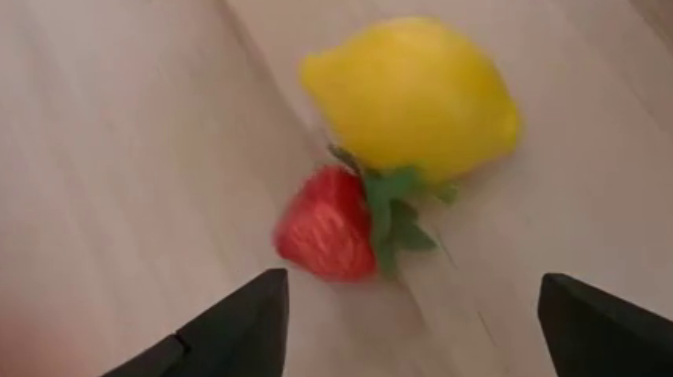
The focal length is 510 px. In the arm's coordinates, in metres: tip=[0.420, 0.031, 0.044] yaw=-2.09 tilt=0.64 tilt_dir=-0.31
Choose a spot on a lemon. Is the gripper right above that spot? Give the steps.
Lemon: pixel (408, 90)
Spot straight below the gripper: (418, 307)
Gap right in the picture ≈ 0.000 m
Gap up in the picture ≈ 0.048 m
Picture right, in the arm's axes = (cos(yaw), sin(yaw)) = (cos(-2.09), sin(-2.09)) = (-0.496, -0.868)
Picture up, in the arm's axes = (-sin(yaw), cos(yaw)) = (0.868, -0.496)
Move = gap right · picture right + gap up · picture up = 0.000 · (-0.496, -0.868) + 0.048 · (0.868, -0.496) = (0.042, -0.024) m
Goal = tip + move = (0.420, 0.031) + (0.042, -0.024) = (0.462, 0.007) m
Distance to move = √(0.042² + (-0.024)²) = 0.048 m
Lined up (within 0.02 m)? 0.048 ≥ 0.02, so no
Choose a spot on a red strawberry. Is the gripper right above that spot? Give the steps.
Red strawberry: pixel (324, 226)
Spot straight below the gripper: (418, 307)
Gap right in the picture ≈ -0.022 m
Gap up in the picture ≈ 0.018 m
Picture right, in the arm's axes = (cos(yaw), sin(yaw)) = (cos(-2.09), sin(-2.09)) = (-0.496, -0.868)
Picture up, in the arm's axes = (-sin(yaw), cos(yaw)) = (0.868, -0.496)
Move = gap right · picture right + gap up · picture up = -0.022 · (-0.496, -0.868) + 0.018 · (0.868, -0.496) = (0.027, 0.010) m
Goal = tip + move = (0.420, 0.031) + (0.027, 0.010) = (0.447, 0.041) m
Distance to move = √(0.027² + 0.010²) = 0.029 m
Lined up (within 0.02 m)? 0.029 ≥ 0.02, so no
